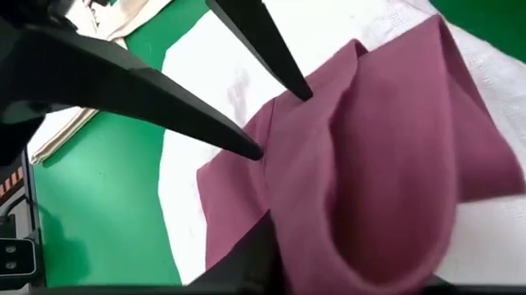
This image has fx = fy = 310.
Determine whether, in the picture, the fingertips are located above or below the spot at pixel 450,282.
above
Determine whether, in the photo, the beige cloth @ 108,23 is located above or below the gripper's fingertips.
above
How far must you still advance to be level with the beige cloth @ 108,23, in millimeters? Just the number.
353
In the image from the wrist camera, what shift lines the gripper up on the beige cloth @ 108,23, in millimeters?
left by 229, up by 97
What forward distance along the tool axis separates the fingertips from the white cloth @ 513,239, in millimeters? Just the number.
11
